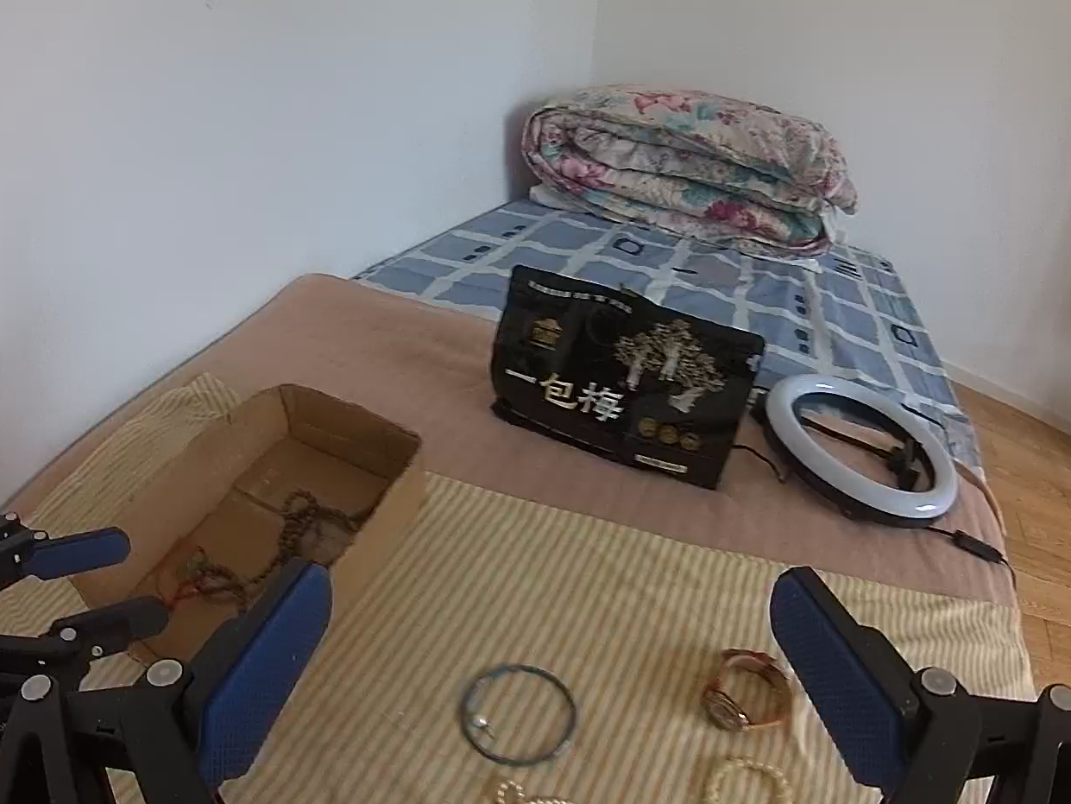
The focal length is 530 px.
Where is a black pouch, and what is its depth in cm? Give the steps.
Pixel: (635, 381)
Opposite edges: (496, 334), (741, 416)
Size in pixels = √((741 − 496)² + (416 − 334)²) = 258 px
Actual size ≈ 23.3 cm
Distance = focal length × actual size ÷ size in pixels = 530 × 23.3 ÷ 258 = 47.9 cm
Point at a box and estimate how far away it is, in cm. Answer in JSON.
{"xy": [218, 498], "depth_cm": 38.9}
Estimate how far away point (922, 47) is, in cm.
95.0
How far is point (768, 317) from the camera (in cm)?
83.5
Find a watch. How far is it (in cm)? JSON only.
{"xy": [721, 708], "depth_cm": 28.7}
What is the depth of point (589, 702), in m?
0.301
